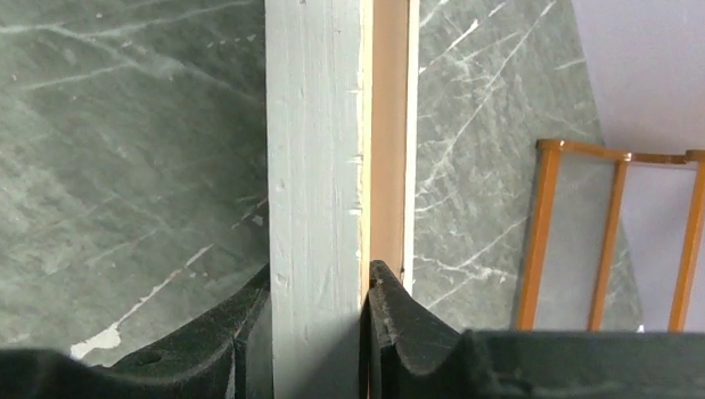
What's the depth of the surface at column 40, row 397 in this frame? 33 mm
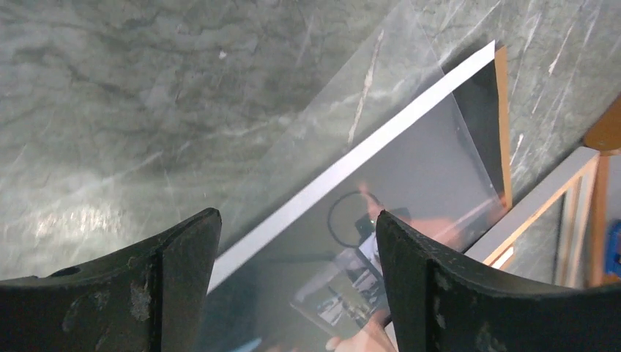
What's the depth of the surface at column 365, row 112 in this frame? 220 mm
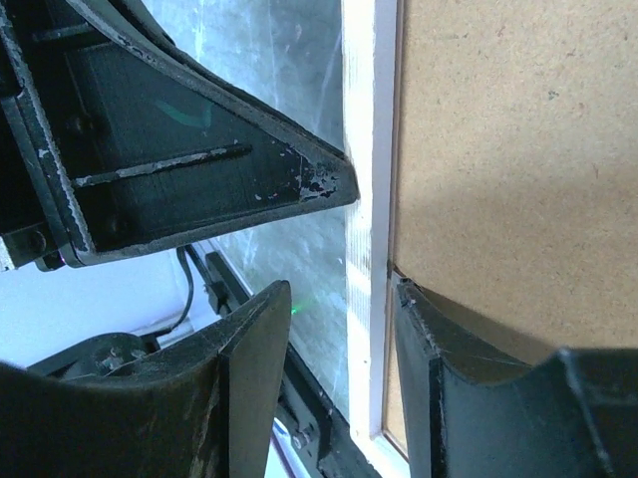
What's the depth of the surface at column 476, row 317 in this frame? 125 mm
